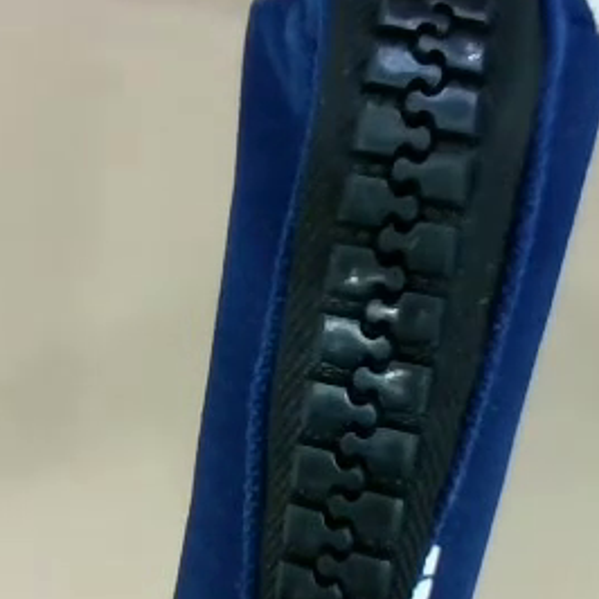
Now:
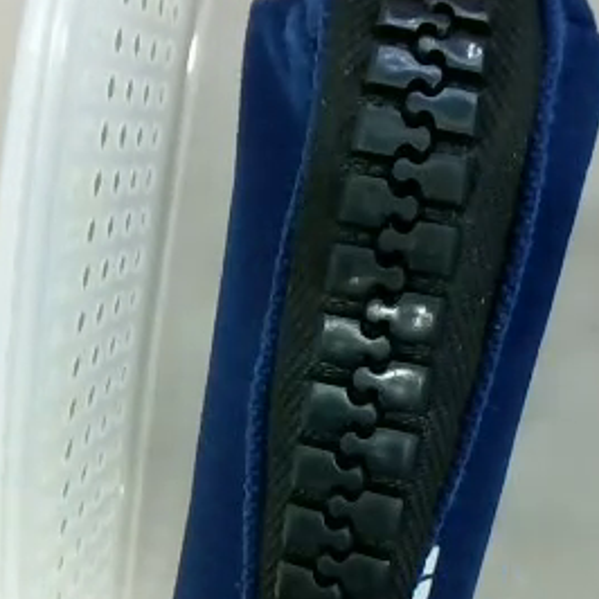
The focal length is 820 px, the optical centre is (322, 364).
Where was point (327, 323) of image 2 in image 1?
moved
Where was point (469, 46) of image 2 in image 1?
moved
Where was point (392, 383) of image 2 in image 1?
moved
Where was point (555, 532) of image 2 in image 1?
out of view
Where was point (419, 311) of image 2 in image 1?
moved
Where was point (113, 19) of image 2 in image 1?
out of view
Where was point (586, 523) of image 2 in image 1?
out of view
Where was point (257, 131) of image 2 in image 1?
on the gripper
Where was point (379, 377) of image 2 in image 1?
moved
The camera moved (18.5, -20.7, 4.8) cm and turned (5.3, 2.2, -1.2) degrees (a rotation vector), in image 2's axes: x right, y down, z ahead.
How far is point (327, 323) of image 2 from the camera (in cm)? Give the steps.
In image 1: it moved, so can't triangulate
Depth ≈ 8.7 cm
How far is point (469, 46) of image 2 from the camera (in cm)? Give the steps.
In image 1: it moved, so can't triangulate
Depth ≈ 8.3 cm
